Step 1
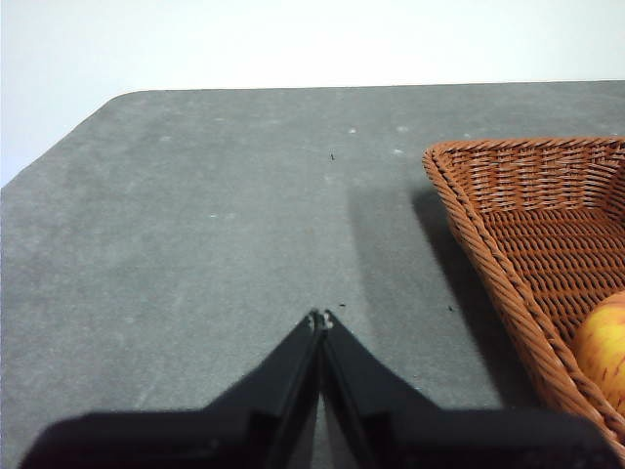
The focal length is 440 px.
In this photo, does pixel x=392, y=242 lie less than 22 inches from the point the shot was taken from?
Yes.
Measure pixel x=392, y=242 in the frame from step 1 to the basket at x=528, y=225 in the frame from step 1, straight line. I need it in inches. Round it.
I'd say 4 inches.
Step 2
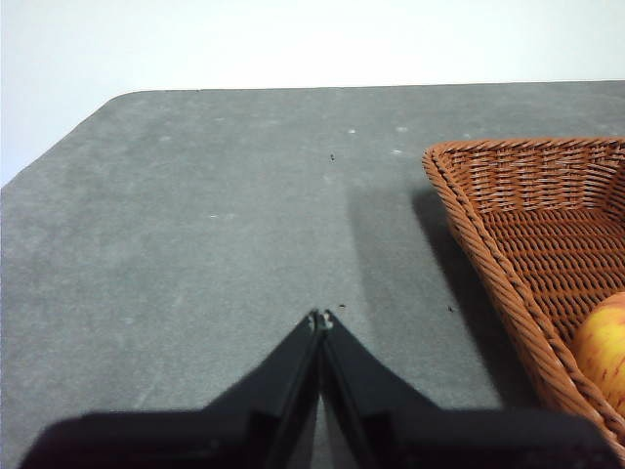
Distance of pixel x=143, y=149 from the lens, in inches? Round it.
About 21 inches from the camera.
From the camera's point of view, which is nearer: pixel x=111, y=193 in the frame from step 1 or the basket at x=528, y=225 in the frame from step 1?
The basket at x=528, y=225 in the frame from step 1 is closer.
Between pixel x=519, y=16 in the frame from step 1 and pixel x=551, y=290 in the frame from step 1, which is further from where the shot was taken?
Pixel x=519, y=16 in the frame from step 1 is further away.
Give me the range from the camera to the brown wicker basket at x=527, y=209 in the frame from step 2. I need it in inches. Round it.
Its depth is about 15 inches.
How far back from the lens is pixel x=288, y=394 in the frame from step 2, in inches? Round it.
Roughly 3 inches from the viewpoint.
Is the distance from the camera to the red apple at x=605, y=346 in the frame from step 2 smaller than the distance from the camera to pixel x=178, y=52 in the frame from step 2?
Yes.
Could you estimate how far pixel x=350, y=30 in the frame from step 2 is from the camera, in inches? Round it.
The camera is 27 inches from pixel x=350, y=30 in the frame from step 2.
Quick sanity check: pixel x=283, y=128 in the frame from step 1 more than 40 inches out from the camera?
No.
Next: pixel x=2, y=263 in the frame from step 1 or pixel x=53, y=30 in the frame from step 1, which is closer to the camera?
That's pixel x=2, y=263 in the frame from step 1.
